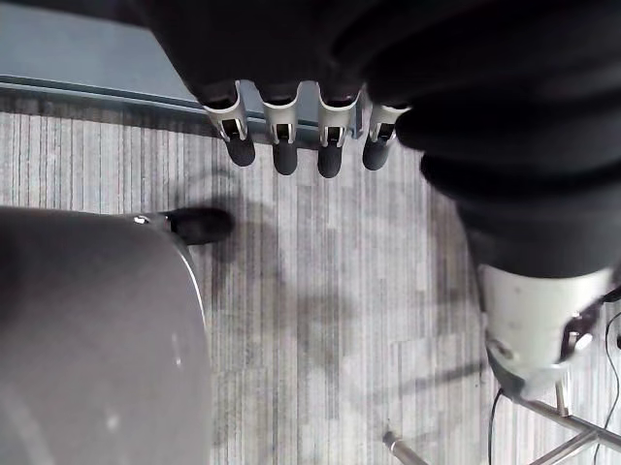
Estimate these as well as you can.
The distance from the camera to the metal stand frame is 69.1 cm.
